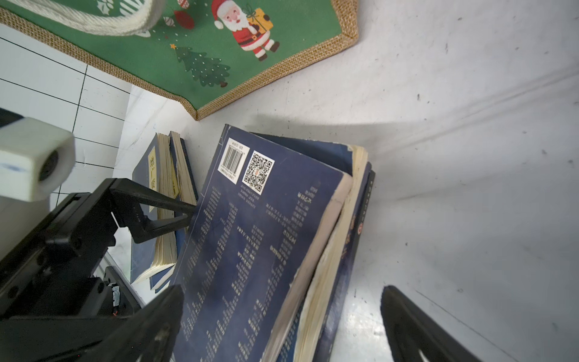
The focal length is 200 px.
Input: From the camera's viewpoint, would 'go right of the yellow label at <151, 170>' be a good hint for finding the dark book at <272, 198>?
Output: Yes.
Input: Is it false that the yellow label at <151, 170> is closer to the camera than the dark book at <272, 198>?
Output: Yes.
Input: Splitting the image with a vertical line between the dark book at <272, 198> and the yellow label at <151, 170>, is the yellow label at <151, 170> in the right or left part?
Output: Left.
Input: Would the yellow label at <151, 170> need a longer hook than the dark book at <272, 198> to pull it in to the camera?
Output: Yes.
